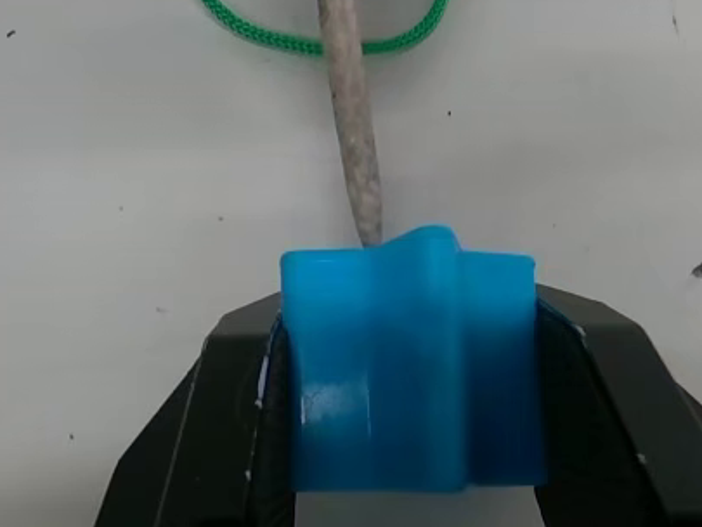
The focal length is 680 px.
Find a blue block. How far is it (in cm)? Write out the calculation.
Position in the image: (409, 371)
Endpoints: (405, 232), (419, 492)
Size in the image = sqrt((419 - 405)**2 + (492 - 232)**2) = 260 px
Physical size ~ 2.9 cm
Distance from the camera = focal length * physical size / size in the image = 680 * 2.9 / 260 = 7.6 cm
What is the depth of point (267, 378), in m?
0.071
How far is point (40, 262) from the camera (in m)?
0.104
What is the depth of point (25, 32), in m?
0.115
